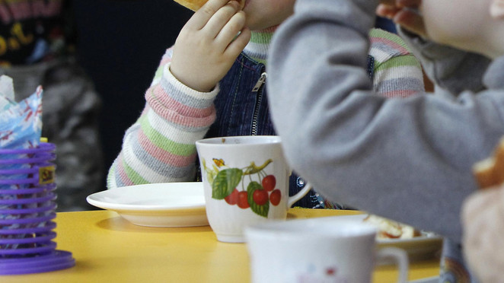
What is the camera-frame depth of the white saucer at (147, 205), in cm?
179.0
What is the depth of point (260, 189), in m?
1.693
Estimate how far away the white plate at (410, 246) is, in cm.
162.8
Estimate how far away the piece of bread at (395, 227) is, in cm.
164.7
